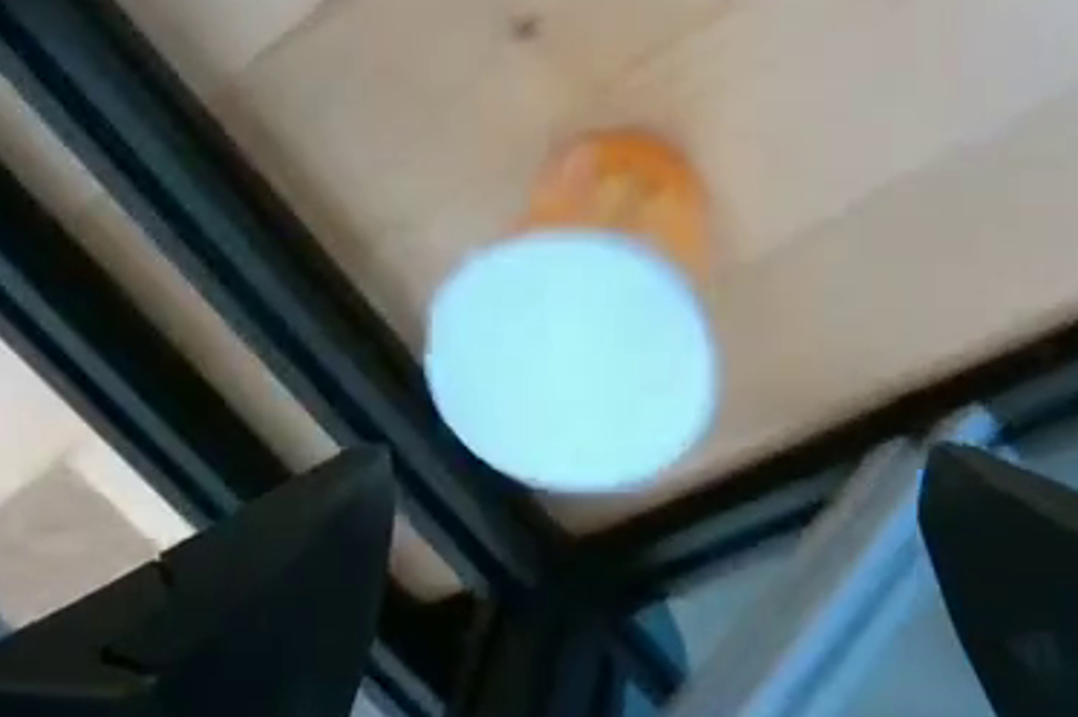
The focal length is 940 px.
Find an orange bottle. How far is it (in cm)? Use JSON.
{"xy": [592, 321], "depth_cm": 13.8}
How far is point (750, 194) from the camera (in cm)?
19.4
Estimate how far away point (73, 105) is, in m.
0.189
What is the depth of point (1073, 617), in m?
0.077
